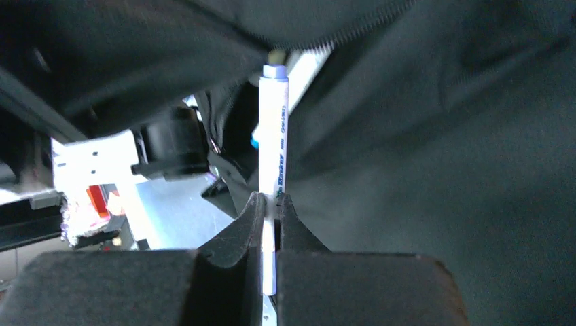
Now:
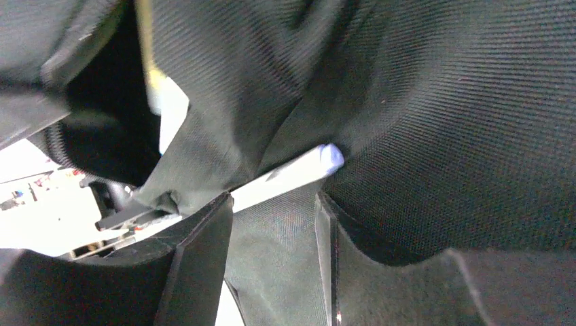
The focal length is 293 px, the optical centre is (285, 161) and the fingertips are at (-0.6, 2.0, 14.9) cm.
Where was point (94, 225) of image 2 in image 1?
[130, 167]
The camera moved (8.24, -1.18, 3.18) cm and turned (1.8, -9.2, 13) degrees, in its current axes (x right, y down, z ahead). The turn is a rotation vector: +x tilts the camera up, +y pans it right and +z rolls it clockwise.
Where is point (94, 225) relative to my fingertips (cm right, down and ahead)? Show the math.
In image 1: (130, 167)
Lens distortion: small
Corrected for the turn = (130, 167) rotated by (-1.8, 9.2, -13) degrees = (191, 203)
Shift in x = 191 - 94 = 97 px
Pixels from centre = 191 - 285 = -94 px
Depth = (focal length × move right - pixels from centre × move ahead) / shift = (293 × 8.24 - (-94) × 3.18) / 97 = (2414.32 - (-298.92)) / 97 = 2713.24 / 97 = 28.0 cm
Right of the camera ≈ -18.5 cm
Down from the camera ≈ 6.2 cm
From the fingertips = (right, down, depth) - fingertips = (-18.5, 6.2, 28.0) - (-0.6, 2.0, 14.9) = (-17.9, 4.2, 13.1) cm
Between the fingers? no
